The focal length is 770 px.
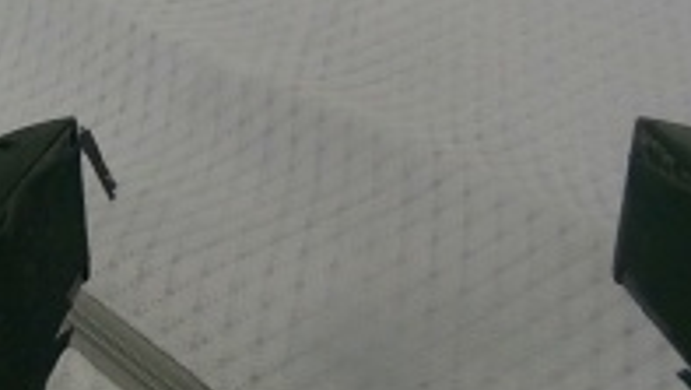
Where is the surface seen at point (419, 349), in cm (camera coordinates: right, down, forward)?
(1.5, 3.2, 16.7)

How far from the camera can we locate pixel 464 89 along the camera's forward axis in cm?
20.4

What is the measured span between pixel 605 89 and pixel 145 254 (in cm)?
12.6

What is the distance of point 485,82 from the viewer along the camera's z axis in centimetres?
20.5

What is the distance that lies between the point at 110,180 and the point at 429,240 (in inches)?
3.05

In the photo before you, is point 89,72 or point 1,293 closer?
point 1,293

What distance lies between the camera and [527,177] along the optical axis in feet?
0.627

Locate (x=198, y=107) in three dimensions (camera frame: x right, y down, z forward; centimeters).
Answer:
(-3.8, -2.3, 19.5)

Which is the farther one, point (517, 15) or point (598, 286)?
point (517, 15)

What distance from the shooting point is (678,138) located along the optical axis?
3.62 inches

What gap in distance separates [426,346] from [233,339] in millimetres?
41

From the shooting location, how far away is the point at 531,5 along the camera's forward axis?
220mm

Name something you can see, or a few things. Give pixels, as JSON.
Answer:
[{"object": "mesh", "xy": [422, 1]}]

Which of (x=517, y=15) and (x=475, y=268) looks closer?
(x=475, y=268)

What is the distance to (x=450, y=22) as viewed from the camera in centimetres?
21.5

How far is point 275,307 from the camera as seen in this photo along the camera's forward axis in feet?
0.551

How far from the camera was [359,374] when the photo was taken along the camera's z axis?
0.163 m
